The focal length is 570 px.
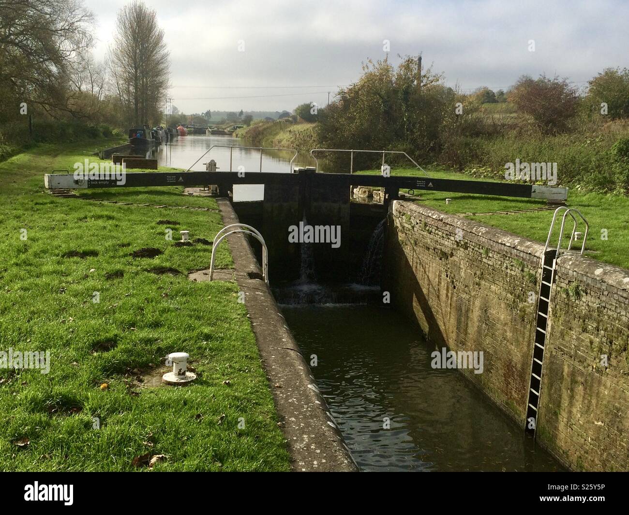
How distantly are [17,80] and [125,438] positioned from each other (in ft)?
79.8

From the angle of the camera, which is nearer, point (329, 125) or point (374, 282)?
point (374, 282)

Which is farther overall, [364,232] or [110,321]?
[364,232]

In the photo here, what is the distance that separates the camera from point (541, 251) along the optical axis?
811 cm

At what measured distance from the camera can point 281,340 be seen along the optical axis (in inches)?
239

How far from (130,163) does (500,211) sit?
1297 cm

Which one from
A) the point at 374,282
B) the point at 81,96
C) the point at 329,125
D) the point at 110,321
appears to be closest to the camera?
the point at 110,321

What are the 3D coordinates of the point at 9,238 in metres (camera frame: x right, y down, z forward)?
(-4.90, -0.31, 9.16)

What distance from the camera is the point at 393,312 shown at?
14.4m

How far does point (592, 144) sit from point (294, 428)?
1770 centimetres

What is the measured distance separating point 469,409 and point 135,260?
18.7 feet

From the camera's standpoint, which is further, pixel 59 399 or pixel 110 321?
pixel 110 321

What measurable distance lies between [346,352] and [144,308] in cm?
565

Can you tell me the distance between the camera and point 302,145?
39.4 meters

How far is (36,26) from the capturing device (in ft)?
75.1

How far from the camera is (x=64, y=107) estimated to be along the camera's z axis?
85.0ft

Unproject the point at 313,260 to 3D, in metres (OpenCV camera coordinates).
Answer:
(-0.03, 0.09, 16.42)

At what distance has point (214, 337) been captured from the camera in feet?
18.9

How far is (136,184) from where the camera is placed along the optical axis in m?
15.2

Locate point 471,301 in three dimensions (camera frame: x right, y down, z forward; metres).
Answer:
(2.82, 0.80, 10.28)

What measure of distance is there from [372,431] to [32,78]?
21.2 m

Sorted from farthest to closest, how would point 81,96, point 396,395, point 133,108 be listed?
1. point 133,108
2. point 81,96
3. point 396,395

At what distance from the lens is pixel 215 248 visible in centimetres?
785
